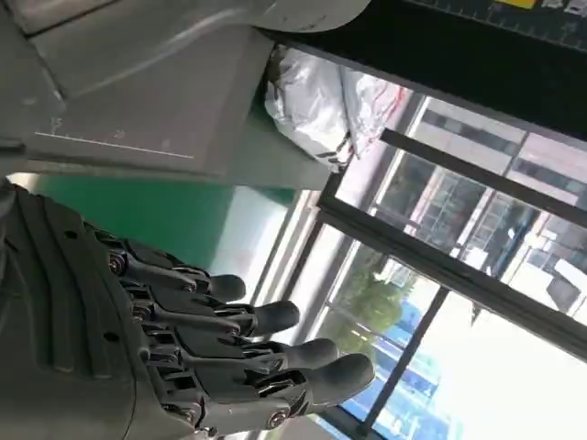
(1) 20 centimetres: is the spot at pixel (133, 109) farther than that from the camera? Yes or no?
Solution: Yes
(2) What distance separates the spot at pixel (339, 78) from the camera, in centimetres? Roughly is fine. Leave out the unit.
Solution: 47
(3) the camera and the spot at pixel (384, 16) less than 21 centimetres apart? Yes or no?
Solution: No
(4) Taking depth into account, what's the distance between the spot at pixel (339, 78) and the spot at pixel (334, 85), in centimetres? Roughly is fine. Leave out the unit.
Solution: 1
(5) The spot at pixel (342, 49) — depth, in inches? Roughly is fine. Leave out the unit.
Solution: 13
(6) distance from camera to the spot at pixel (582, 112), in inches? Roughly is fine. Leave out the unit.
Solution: 10
